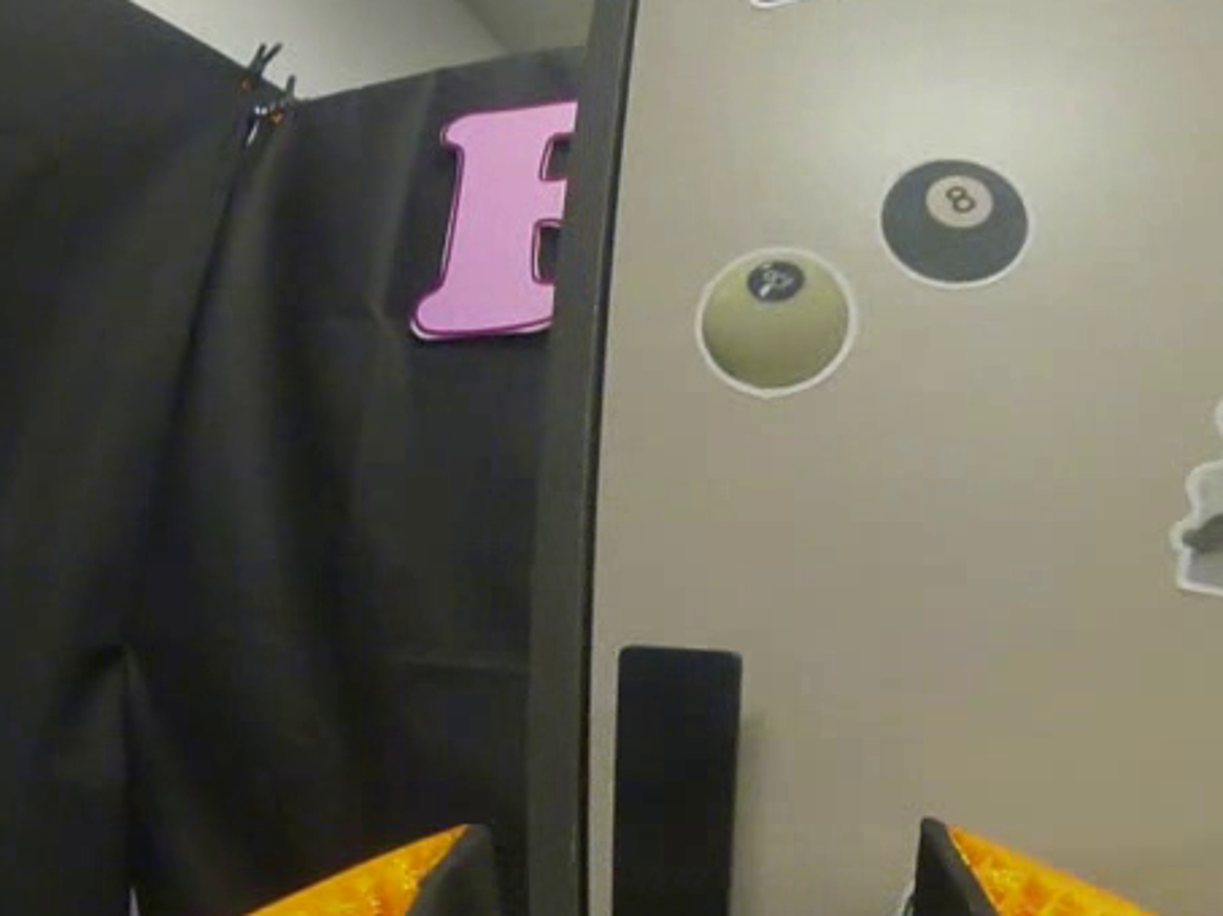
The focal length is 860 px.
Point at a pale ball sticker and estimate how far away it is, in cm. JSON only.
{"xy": [776, 320], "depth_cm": 24.9}
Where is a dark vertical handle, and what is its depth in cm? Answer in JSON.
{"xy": [676, 866], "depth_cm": 19.3}
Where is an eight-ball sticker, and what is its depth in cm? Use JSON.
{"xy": [954, 222], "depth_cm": 23.8}
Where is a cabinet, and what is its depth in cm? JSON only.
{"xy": [1140, 620], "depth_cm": 20.4}
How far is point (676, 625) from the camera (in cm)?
24.0
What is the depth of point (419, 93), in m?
1.011
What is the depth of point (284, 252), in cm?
96.6
